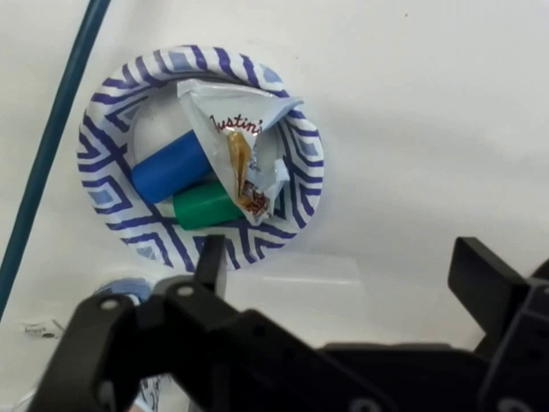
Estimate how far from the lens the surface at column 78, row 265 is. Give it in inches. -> ~12.9 in
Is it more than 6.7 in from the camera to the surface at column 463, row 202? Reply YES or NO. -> YES
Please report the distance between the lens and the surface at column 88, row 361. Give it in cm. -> ~8.6 cm
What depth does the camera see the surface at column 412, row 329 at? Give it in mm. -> ~387 mm
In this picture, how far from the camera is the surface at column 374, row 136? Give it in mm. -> ~284 mm
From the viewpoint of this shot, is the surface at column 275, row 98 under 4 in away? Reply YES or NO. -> NO
